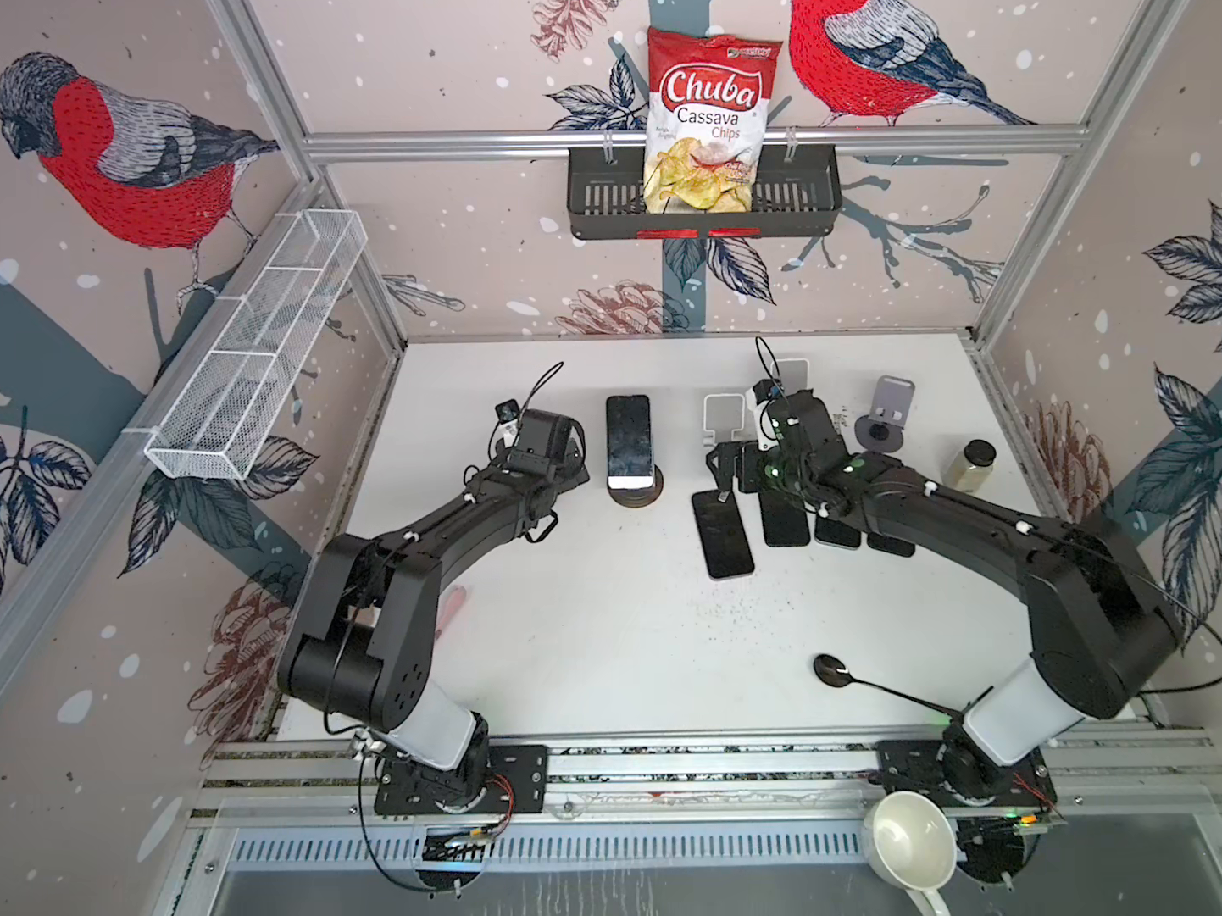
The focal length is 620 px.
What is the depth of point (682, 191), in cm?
88.8
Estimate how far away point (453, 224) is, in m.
1.091
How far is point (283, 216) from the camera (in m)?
0.904
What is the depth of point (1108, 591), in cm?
50.2
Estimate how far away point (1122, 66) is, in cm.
86.0
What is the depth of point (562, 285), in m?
1.193
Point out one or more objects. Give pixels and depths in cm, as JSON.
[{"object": "spice jar with black lid", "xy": [969, 470], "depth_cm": 94.1}, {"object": "black ladle spoon", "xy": [830, 670], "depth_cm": 81.0}, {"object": "red Chuba cassava chips bag", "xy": [706, 96], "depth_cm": 84.4}]
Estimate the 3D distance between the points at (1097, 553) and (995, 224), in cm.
79.8
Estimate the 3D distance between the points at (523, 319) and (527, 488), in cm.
63.7
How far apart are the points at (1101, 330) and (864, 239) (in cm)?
39.7
